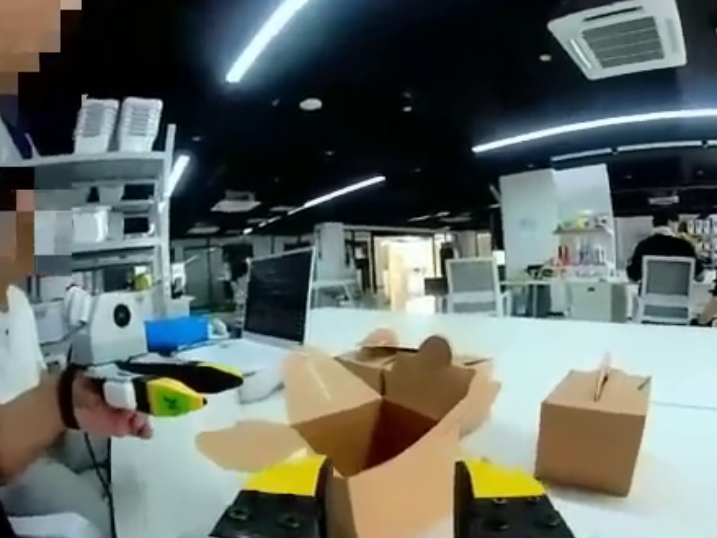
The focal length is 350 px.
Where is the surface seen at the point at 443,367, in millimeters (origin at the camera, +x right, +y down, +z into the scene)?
(69, 80, 267)

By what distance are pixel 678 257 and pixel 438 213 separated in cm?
393.2

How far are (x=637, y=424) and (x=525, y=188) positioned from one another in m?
5.091

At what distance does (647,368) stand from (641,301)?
2.185m

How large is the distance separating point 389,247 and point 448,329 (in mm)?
4412

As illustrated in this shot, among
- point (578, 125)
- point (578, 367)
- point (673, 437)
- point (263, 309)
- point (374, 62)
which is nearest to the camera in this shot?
point (673, 437)

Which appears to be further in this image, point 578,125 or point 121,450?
point 578,125

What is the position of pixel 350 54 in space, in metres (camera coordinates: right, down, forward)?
(-0.110, -1.783, 2.467)

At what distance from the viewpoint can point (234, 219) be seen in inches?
221.93

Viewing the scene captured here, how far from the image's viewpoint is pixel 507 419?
384mm

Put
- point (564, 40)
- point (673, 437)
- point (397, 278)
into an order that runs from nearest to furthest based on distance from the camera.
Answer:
1. point (673, 437)
2. point (564, 40)
3. point (397, 278)

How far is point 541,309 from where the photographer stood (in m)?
4.057

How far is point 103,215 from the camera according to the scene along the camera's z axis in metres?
1.820

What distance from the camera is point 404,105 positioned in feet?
10.838

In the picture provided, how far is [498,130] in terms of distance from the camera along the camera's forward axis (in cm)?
366.4

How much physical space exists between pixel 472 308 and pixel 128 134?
3023 millimetres

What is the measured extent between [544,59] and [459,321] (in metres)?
2.477

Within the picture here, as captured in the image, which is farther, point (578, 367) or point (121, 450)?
point (578, 367)

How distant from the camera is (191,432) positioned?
40.3 centimetres

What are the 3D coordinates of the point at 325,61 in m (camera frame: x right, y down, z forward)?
(-0.317, -1.774, 2.551)

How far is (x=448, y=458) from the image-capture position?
218 mm

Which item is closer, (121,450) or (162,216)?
(121,450)

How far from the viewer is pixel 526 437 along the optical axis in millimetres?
328
